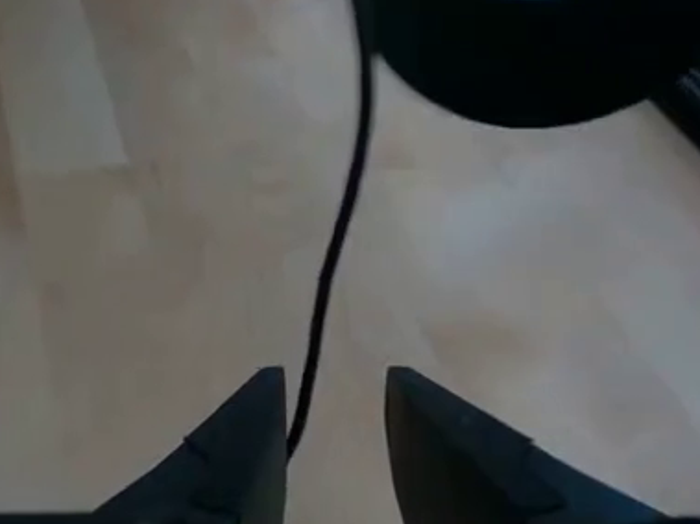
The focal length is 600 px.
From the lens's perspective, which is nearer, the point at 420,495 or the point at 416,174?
the point at 420,495

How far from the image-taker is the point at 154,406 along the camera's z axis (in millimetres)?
181

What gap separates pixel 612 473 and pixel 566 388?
32mm

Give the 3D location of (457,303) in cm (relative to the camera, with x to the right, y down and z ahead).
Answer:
(4.1, 1.6, 24.0)

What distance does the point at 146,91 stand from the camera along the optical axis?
0.872ft

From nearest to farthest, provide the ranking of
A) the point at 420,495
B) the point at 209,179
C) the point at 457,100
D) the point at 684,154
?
the point at 420,495 → the point at 457,100 → the point at 209,179 → the point at 684,154

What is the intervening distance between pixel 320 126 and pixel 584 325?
0.143 meters

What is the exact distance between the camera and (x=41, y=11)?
0.280m

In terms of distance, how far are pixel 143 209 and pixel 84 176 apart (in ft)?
0.093

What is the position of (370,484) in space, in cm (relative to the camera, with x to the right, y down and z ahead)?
(0.6, 6.9, 18.6)

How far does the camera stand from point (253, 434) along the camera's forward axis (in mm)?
75

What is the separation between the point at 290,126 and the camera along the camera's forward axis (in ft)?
0.908

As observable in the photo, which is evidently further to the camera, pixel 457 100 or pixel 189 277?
pixel 189 277

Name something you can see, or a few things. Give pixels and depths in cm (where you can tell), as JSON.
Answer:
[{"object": "wire", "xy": [340, 216]}, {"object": "puck", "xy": [534, 32], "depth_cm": 10.4}]

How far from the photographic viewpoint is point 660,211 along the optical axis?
1.024 feet

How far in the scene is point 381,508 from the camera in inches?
7.20

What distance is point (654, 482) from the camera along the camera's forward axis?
217mm

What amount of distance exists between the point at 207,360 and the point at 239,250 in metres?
0.049
